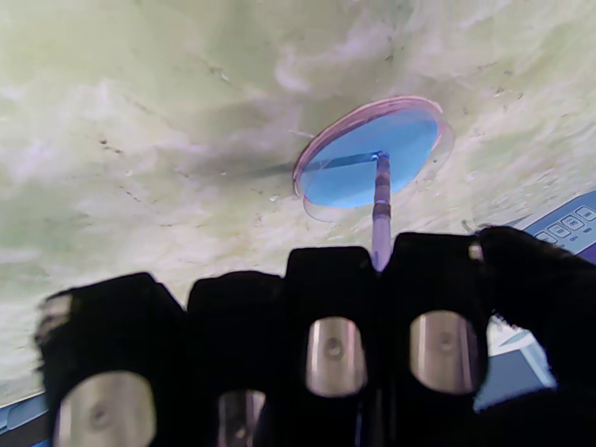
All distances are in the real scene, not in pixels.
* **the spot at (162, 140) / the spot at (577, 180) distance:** 49cm
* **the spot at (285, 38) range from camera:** 11cm
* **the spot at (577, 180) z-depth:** 40cm
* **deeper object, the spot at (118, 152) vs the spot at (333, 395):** the spot at (118, 152)
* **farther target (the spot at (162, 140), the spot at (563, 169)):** the spot at (563, 169)
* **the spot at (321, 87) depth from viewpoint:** 13cm
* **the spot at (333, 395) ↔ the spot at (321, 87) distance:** 10cm
